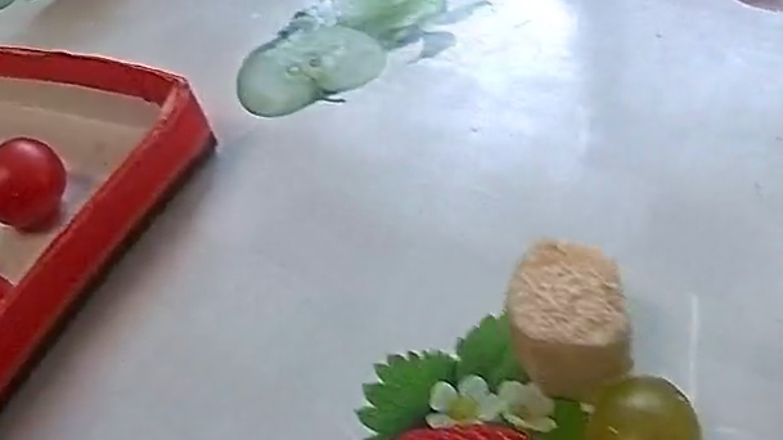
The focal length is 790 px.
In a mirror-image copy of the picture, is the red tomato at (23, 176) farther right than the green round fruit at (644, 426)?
yes

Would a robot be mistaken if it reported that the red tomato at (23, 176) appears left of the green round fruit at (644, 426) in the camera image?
no

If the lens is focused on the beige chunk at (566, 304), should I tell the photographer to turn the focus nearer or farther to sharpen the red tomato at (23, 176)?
farther

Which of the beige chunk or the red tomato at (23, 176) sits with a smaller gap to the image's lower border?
the beige chunk

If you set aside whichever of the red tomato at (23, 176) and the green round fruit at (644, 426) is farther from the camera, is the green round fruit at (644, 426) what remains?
yes

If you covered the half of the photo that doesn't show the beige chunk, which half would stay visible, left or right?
right

